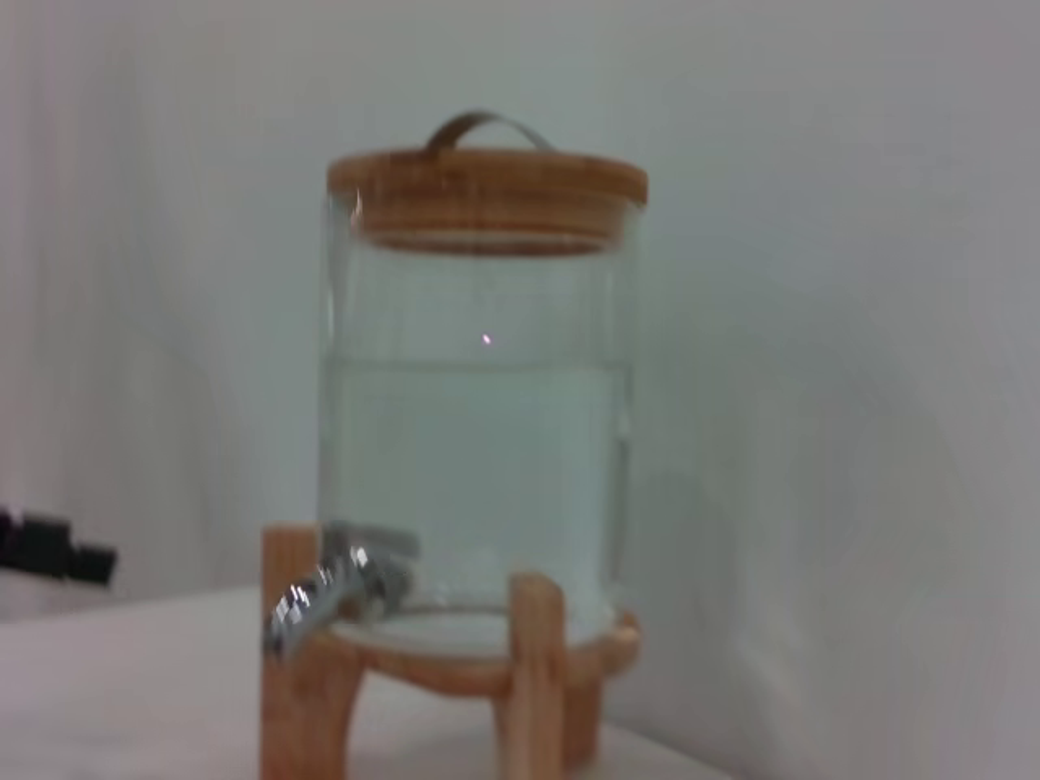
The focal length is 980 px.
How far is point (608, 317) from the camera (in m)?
0.450
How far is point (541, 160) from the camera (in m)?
0.415
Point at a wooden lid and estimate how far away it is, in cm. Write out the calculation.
Location: (543, 202)
Edges: (328, 180), (645, 187)
Size in the image = √((645 - 328)² + (187 - 180)²) = 317 px
True size ≈ 14.4 cm
Distance from the camera = focal length · true size / size in the image = 980 · 14.4 / 317 = 44.5 cm
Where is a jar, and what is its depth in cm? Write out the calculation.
Location: (475, 426)
Edges: (322, 374), (630, 394)
Size in the image = √((630 - 322)² + (394 - 374)²) = 309 px
True size ≈ 14.4 cm
Distance from the camera = focal length · true size / size in the image = 980 · 14.4 / 309 = 45.7 cm
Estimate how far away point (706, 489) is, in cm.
58.0
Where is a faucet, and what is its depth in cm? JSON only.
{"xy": [363, 577], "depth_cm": 42.5}
